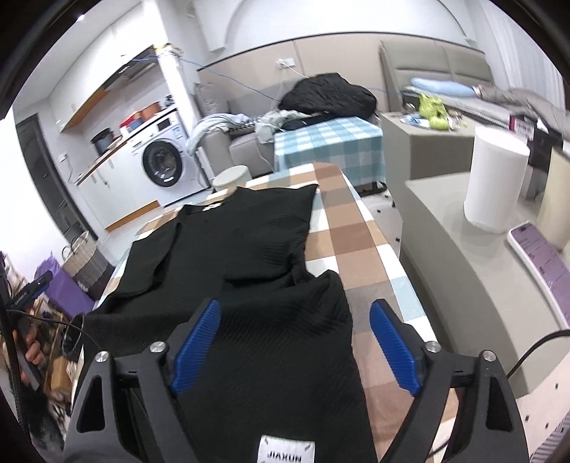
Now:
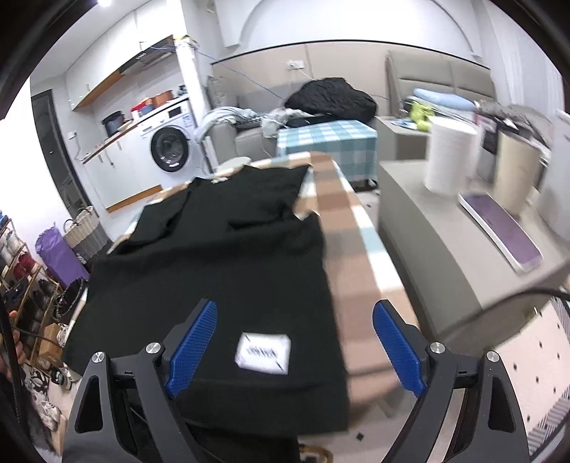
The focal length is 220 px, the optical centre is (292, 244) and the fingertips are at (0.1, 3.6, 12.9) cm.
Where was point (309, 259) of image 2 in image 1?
[333, 342]
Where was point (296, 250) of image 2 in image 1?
[316, 328]
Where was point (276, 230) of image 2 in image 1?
[287, 297]
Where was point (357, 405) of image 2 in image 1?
out of view
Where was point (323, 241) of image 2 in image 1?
[348, 314]
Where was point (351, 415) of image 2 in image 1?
out of view
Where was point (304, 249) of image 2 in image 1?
[326, 326]
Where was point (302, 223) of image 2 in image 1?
[319, 284]
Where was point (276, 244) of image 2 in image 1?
[290, 318]
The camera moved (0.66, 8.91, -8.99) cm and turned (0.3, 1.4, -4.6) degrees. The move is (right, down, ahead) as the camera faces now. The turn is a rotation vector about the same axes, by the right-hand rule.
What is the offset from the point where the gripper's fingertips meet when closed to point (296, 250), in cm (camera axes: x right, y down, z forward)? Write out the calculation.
In image 1: (316, 328)
Lens distortion: small
Without the rotation = (316, 328) rotated by (-0.3, -1.4, 4.6) degrees = (304, 331)
Shift in y = 331 - 250 = 81 px
Pixels from centre = 331 - 244 = 87 px
Depth = (focal length × move down - pixels from centre × move ahead) / shift = (220 × 8.91 - 87 × (-8.99)) / 81 = (1960.2 - (-782.13)) / 81 = 2742.33 / 81 = 33.9 cm
Right of the camera = (x - centre x) × depth / focal length = (296 - 292) × 33.9 / 220 = 0.6 cm
Down from the camera = (y - centre y) × depth / focal length = (250 - 244) × 33.9 / 220 = 0.9 cm
From the fingertips = (right, down, depth) - fingertips = (0.6, 0.9, 33.9) - (0.1, 3.6, 12.9) = (0.5, -2.7, 21.0) cm
Between the fingers? no
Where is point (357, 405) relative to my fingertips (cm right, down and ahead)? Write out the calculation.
In image 1: out of view, so can't triangulate
Estimated depth ≈ 18.2 cm
Right of the camera ≈ 7.0 cm
Down from the camera ≈ 17.3 cm
From the fingertips = (right, down, depth) - fingertips = (7.0, 17.3, 18.2) - (0.1, 3.6, 12.9) = (6.9, 13.7, 5.3) cm
Between the fingers? no
